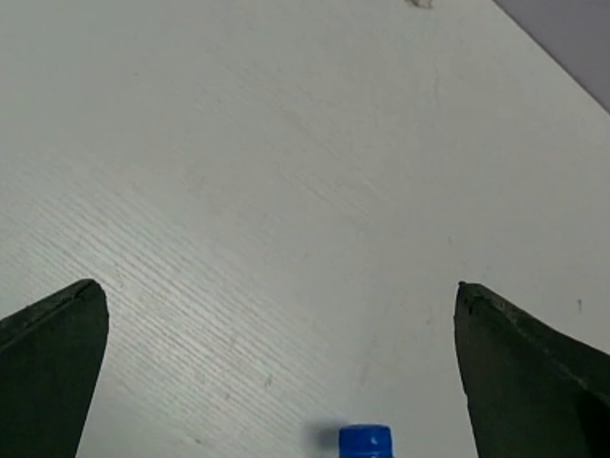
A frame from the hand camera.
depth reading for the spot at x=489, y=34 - 49.5 cm
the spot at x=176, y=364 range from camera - 34.9 cm
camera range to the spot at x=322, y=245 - 40.0 cm
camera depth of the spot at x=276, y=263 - 38.5 cm
